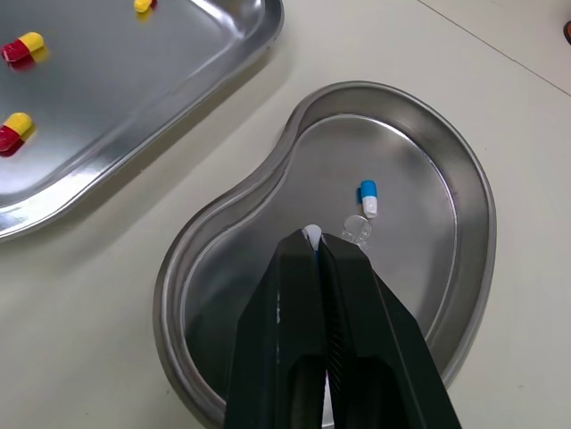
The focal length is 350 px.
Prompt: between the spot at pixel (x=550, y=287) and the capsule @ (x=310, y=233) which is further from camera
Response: The spot at pixel (x=550, y=287).

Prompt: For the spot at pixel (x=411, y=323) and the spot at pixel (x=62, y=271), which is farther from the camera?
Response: The spot at pixel (x=62, y=271).

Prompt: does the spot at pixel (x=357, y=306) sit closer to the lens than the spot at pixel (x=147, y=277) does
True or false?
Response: True.

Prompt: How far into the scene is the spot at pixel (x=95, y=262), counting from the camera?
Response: ~5.5 inches.

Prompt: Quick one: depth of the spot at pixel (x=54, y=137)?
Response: ~6.2 inches.

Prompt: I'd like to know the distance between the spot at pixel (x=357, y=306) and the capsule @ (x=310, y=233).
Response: ~1.2 inches.

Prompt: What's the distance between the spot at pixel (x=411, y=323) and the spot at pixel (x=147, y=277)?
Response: ~4.3 inches.

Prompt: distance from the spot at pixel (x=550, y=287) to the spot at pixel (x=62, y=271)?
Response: ~9.1 inches.

